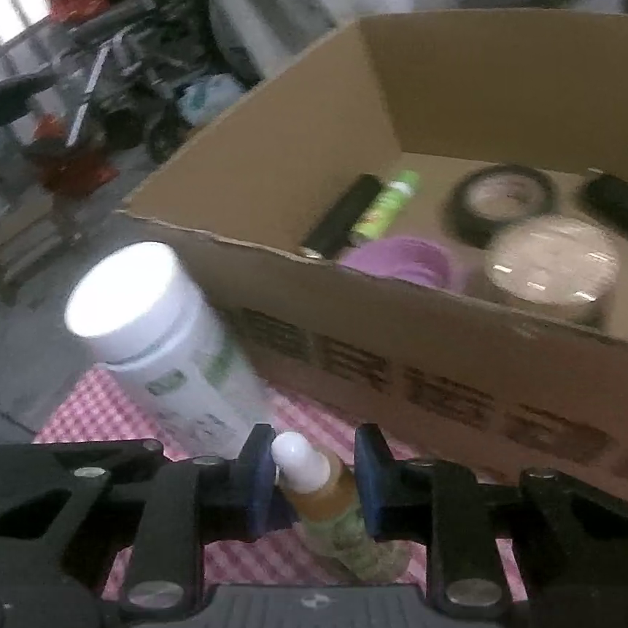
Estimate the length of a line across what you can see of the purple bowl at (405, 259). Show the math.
Real size ≈ 5.4 cm
Edge pixels: (356, 248), (452, 268)
Size in pixels = √((452 - 356)² + (268 - 248)²) = 98 px
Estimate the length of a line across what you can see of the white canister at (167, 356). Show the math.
Real size ≈ 4.9 cm
Edge pixels: (125, 393), (216, 316)
Size in pixels = √((216 - 125)² + (393 - 316)²) = 119 px
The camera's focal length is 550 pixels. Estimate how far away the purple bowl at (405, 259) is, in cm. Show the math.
Distance = focal length × real size / size in pixels = 550 × 5.4 / 98 = 30.3 cm
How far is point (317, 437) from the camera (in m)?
0.253
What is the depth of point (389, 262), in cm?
29.5
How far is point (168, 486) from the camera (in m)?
0.084
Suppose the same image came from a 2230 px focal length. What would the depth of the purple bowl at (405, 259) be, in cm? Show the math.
Distance = focal length × real size / size in pixels = 2230 × 5.4 / 98 = 122.9 cm
